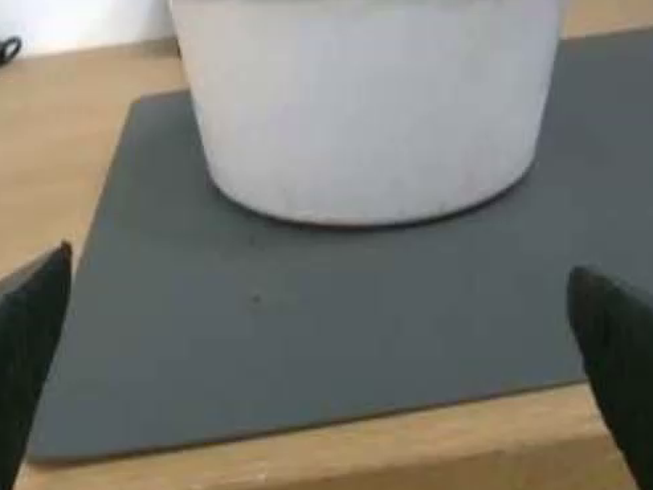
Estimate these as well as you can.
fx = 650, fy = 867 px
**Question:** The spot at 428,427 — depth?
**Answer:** 22.2 centimeters.

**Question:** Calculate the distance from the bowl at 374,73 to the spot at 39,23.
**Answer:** 63.3 centimeters.

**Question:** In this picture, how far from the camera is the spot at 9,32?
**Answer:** 77.7 centimeters.

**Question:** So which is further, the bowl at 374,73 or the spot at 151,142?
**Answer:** The spot at 151,142.

